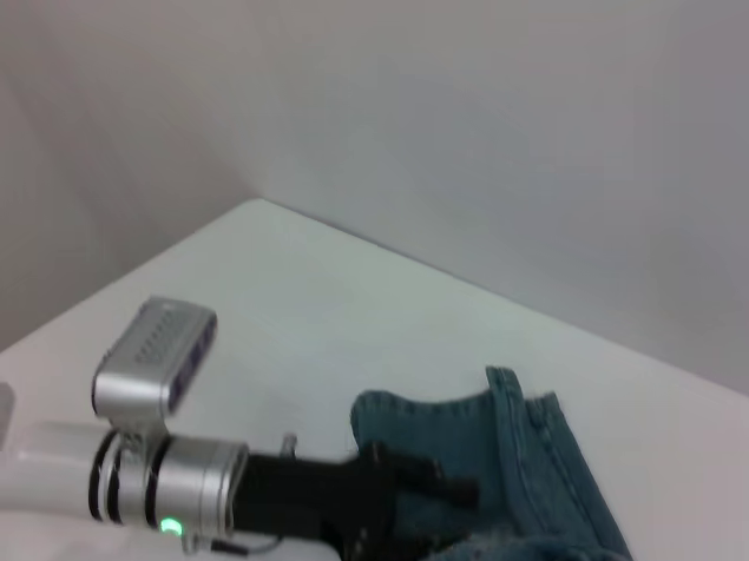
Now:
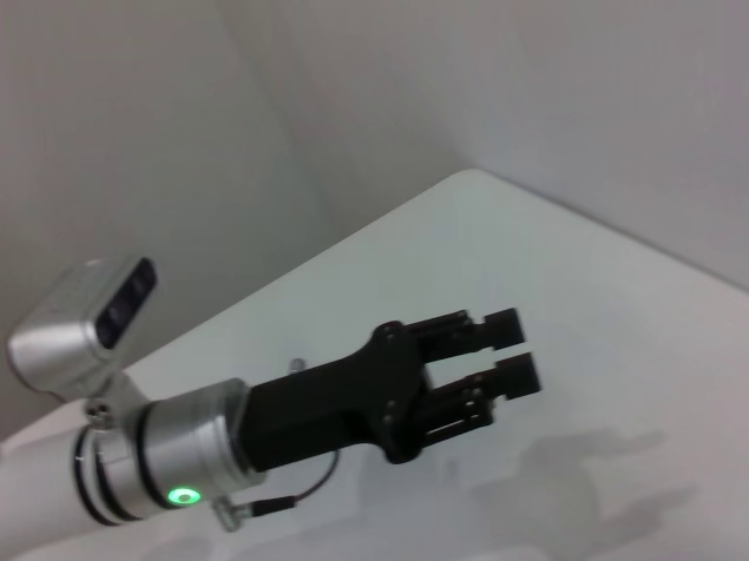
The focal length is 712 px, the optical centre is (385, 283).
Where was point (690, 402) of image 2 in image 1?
[418, 342]
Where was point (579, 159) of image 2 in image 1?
[340, 190]
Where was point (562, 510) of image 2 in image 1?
[343, 417]
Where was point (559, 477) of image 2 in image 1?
[340, 399]
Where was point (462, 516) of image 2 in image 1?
[278, 434]
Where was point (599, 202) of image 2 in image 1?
[356, 220]
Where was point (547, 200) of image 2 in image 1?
[320, 222]
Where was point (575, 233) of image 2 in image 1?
[341, 244]
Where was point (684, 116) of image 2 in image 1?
[399, 160]
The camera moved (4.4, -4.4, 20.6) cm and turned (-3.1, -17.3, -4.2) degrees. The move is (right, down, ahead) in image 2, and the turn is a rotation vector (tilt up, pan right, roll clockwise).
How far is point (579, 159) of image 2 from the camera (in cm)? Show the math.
In image 1: (340, 190)
Lens distortion: small
Without the rotation = (340, 190) rotated by (3.1, 17.3, 4.2) degrees = (568, 152)
Disparity in x = 568 − 579 = -11 px
Pixels from centre = 568 − 385 = 183 px
Depth = (focal length × move right − pixels from centre × move ahead) ÷ disparity = (712 × 4.4 − 183 × 20.6) ÷ (-11) = (3132.8 − 3769.8) ÷ (-11) = -637 ÷ (-11) = 57.9 cm
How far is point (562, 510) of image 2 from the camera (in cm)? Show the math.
In image 1: (343, 417)
Lens distortion: small
Without the rotation = (343, 417) rotated by (3.1, 17.3, 4.2) degrees = (552, 385)
Disparity in y = 385 − 510 = -125 px
Pixels from centre = 385 − 283 = 102 px
Depth = (focal length × move down − pixels from centre × move ahead) ÷ disparity = (712 × (-4.4) − 102 × 20.6) ÷ (-125) = (-3132.8 − 2101.2) ÷ (-125) = -5234 ÷ (-125) = 41.9 cm
